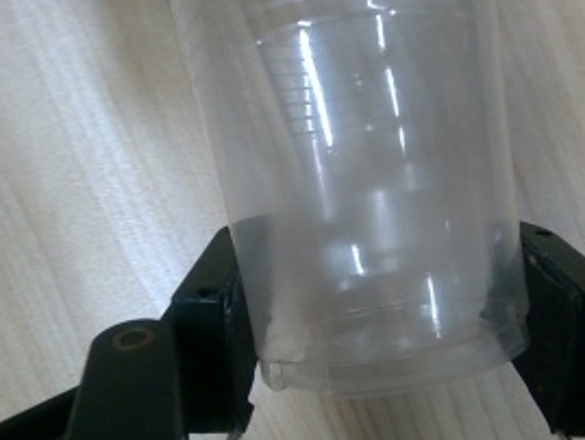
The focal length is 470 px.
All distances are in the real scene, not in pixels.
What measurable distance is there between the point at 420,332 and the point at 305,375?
0.066 feet

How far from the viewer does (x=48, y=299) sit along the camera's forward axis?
14.1cm

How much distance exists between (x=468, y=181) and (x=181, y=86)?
0.306 ft

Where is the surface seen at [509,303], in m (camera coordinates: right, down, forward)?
(0.038, 0.015, 0.078)

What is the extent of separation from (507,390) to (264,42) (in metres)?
0.127

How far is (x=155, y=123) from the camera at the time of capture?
139 millimetres

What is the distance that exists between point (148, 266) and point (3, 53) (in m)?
0.071

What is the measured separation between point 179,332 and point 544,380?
6.2 centimetres

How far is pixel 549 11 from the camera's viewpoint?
13.7 centimetres

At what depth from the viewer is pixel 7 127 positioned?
0.458 ft

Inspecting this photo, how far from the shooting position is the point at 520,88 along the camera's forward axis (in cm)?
13.8

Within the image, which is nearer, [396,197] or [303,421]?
[396,197]

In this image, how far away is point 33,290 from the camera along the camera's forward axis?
0.141 meters

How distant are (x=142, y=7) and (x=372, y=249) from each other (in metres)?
0.106

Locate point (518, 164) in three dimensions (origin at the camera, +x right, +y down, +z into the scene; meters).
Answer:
(0.069, -0.017, 0.139)

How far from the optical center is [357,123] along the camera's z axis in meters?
0.072

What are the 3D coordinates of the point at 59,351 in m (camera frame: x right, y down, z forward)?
(-0.067, 0.038, 0.142)

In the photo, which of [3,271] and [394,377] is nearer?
[394,377]

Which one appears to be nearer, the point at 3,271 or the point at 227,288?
the point at 227,288

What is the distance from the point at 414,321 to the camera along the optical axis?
7.3cm

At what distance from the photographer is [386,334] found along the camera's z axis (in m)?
0.073
